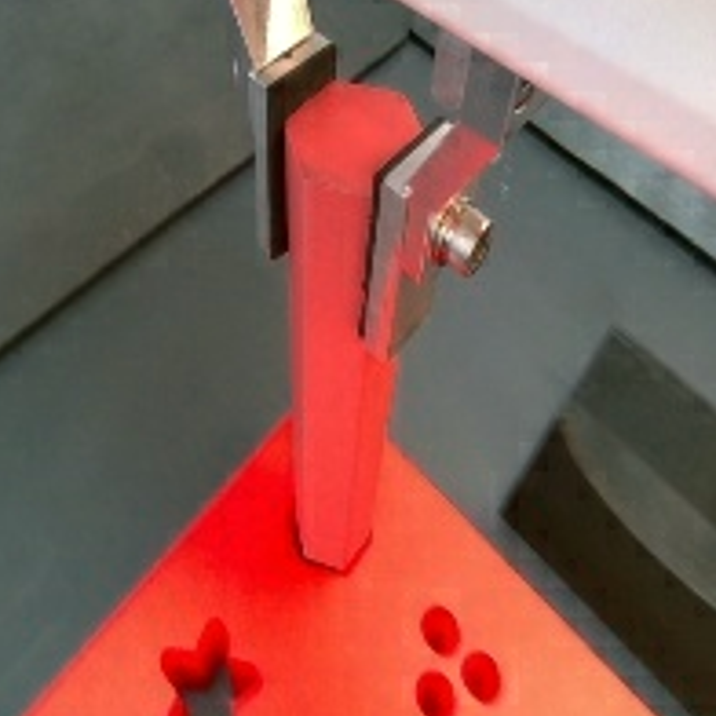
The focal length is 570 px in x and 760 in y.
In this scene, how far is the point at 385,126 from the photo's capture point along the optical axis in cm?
13.1

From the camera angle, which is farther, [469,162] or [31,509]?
[31,509]

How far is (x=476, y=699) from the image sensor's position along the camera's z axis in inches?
9.43

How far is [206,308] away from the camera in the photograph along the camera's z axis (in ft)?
1.146

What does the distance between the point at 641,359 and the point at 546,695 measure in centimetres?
17.0

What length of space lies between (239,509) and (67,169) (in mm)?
199

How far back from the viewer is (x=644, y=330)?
1.289 ft

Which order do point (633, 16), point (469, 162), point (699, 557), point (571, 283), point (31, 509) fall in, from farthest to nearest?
point (571, 283) → point (699, 557) → point (31, 509) → point (469, 162) → point (633, 16)

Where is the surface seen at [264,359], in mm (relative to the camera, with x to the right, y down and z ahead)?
(-56, 1, 339)

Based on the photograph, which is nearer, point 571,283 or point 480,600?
point 480,600

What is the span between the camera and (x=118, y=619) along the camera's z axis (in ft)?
0.697

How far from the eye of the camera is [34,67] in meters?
0.311

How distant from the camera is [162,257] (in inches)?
14.27

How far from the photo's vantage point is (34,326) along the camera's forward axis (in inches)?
12.76

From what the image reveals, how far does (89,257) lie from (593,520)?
11.71 inches

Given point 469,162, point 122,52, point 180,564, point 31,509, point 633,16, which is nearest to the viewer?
point 633,16

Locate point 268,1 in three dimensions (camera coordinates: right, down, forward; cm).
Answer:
(-1.9, -5.7, 12.3)

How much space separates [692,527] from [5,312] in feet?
1.273

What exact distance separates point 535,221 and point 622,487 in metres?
0.165

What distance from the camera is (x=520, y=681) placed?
0.742ft

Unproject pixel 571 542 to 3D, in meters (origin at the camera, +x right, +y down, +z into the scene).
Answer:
(0.103, 0.067, 0.284)

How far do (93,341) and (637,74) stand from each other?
32.0cm

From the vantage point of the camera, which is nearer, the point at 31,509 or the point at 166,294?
the point at 31,509
